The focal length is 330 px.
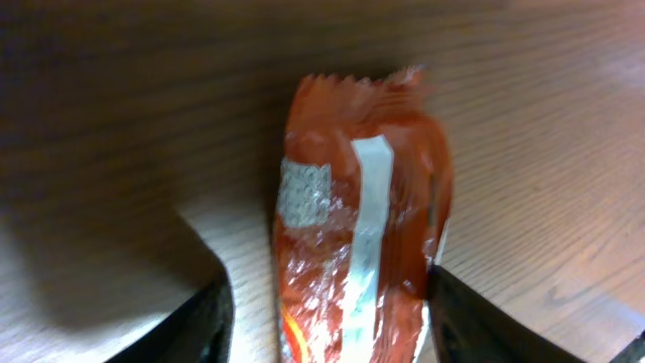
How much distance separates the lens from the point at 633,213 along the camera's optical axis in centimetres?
24.7

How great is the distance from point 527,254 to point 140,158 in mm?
201

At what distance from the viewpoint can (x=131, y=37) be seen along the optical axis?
0.214 feet

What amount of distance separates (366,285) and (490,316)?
1.31 inches

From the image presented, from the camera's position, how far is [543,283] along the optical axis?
21.3cm

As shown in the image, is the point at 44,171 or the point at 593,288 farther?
the point at 593,288

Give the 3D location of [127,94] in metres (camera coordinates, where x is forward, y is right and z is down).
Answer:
(0.068, -0.040, -0.018)

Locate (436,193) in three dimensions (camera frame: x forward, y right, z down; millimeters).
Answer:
(92, 33, 4)

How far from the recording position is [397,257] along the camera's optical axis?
9.0 cm

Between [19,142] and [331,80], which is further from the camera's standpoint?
[331,80]

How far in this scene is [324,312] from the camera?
0.091 m

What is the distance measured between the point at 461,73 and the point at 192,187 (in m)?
0.094

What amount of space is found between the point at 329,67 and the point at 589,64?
135 mm

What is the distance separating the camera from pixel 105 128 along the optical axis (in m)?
0.068

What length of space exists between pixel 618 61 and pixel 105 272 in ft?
0.746

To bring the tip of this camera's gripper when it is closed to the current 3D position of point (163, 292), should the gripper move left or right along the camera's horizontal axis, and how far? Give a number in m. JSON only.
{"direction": "left", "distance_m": 0.042}

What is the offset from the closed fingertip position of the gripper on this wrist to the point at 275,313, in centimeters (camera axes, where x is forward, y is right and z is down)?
(1.5, -1.5, 1.0)

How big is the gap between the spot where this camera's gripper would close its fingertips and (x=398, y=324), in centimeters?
2.6

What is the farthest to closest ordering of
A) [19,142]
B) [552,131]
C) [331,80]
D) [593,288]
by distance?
[593,288]
[552,131]
[331,80]
[19,142]

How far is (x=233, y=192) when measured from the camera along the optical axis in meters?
0.087

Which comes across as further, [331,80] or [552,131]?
[552,131]

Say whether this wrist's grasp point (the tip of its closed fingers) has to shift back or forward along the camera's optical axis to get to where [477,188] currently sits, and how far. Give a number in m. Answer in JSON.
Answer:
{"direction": "forward", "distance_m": 0.044}

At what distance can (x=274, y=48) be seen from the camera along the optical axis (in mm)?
79

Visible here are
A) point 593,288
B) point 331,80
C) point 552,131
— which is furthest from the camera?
point 593,288

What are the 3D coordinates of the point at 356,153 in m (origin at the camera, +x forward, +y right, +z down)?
(0.080, 0.009, -0.006)

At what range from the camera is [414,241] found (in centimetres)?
9.1

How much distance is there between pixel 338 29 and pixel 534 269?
0.637ft
